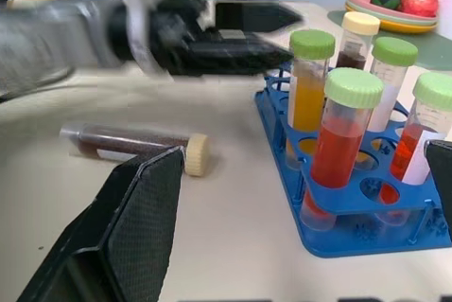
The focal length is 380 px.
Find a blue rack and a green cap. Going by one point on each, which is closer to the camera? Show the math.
Blue rack: pixel (359, 233), depth ~ 26.4 cm
Green cap: pixel (353, 88), depth ~ 20.3 cm
Comparison: 20.3 < 26.4
Answer: green cap
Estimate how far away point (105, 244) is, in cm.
6.1
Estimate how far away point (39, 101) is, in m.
0.366
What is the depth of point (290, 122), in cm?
29.9
